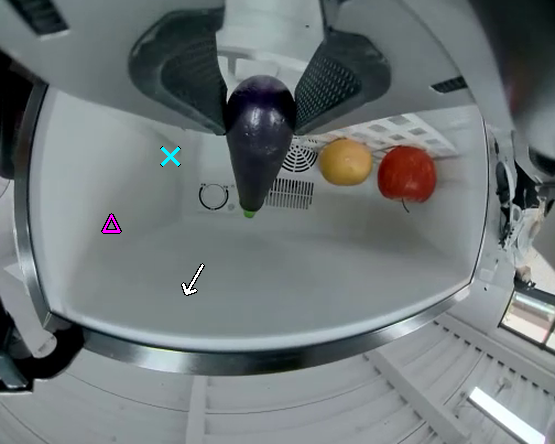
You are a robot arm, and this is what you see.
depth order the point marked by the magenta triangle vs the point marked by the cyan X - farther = The point marked by the cyan X.
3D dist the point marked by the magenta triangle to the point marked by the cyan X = 4.6 inches.
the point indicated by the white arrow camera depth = 3.1 inches.
